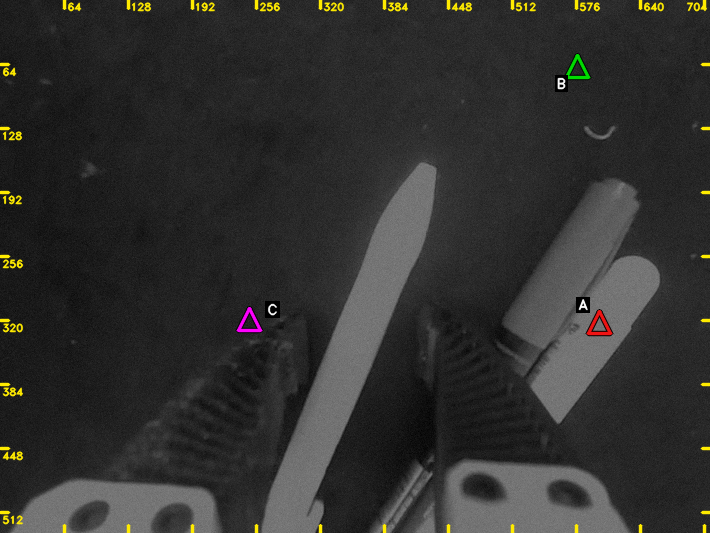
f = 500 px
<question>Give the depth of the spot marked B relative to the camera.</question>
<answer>11.2 centimeters.</answer>
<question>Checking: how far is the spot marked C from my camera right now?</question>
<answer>11.9 centimeters.</answer>
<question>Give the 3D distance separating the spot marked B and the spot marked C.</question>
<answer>9.4 centimeters.</answer>
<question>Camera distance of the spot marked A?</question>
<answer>12.1 centimeters.</answer>
